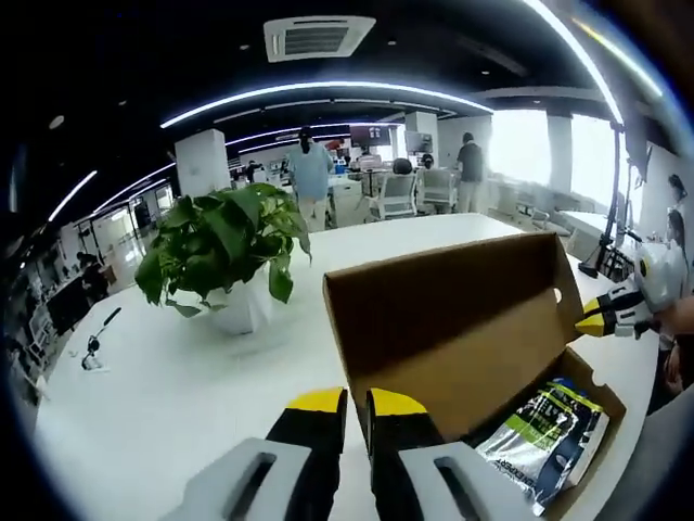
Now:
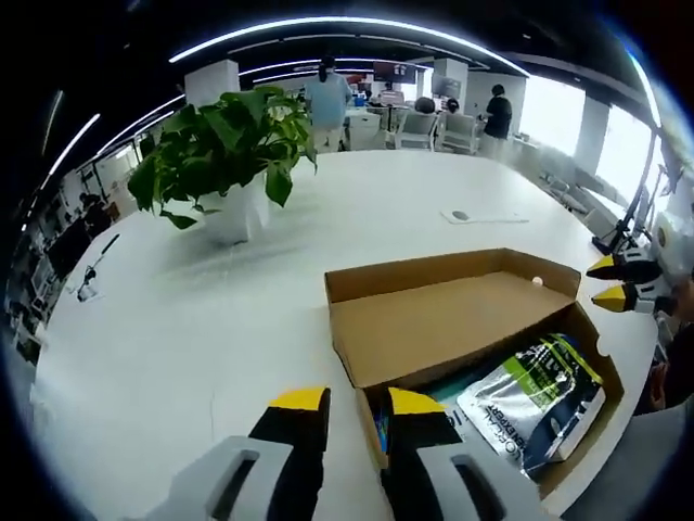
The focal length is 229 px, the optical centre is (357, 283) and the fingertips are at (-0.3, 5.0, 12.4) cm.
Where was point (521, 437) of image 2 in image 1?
[530, 478]
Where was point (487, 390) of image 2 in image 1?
[494, 447]
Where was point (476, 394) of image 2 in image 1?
[484, 452]
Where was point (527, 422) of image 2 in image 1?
[534, 465]
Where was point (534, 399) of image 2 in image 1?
[538, 445]
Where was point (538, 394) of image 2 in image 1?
[541, 439]
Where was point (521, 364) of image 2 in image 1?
[521, 418]
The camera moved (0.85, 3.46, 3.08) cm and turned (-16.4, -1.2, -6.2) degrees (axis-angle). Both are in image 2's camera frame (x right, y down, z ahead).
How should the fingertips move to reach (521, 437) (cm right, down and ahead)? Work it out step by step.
Same point in image 1: (530, 478)
Lens distortion: too large to triangulate
Depth ≈ 13.0 cm
Right of the camera ≈ 14.7 cm
Down from the camera ≈ 13.8 cm
Offset = (right, down, depth) - fingertips = (14.7, 13.8, 13.0) - (-0.3, 5.0, 12.4) = (15.0, 8.8, 0.6) cm
Between the fingers? no
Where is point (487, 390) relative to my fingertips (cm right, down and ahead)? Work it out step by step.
Same point in image 1: (494, 447)
Lens distortion: too large to triangulate
Depth ≈ 17.8 cm
Right of the camera ≈ 12.5 cm
Down from the camera ≈ 10.3 cm
Offset = (right, down, depth) - fingertips = (12.5, 10.3, 17.8) - (-0.3, 5.0, 12.4) = (12.8, 5.3, 5.4) cm
Between the fingers? no
